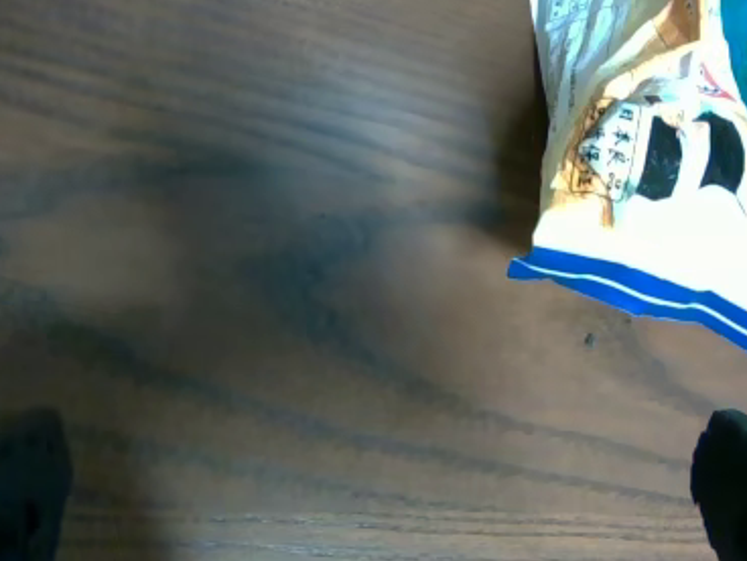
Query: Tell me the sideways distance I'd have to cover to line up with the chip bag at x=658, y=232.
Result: Something like 3.0 in right.
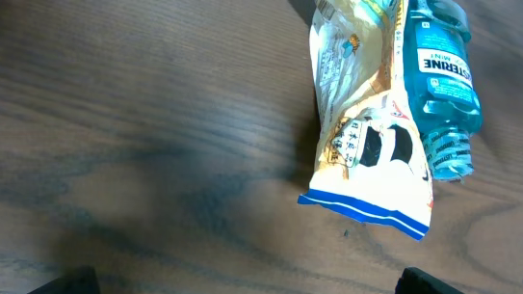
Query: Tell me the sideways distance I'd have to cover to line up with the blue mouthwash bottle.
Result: Something like 6.2 in right.
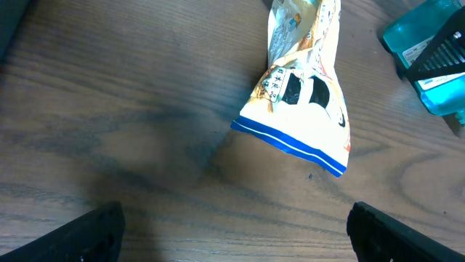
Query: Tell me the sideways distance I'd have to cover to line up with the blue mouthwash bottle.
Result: Something like 8.5 in right.
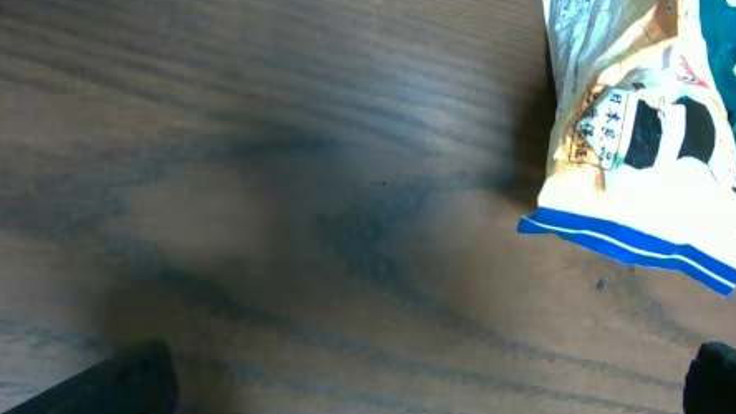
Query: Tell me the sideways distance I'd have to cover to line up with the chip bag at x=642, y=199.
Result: Something like 2.8 in right.
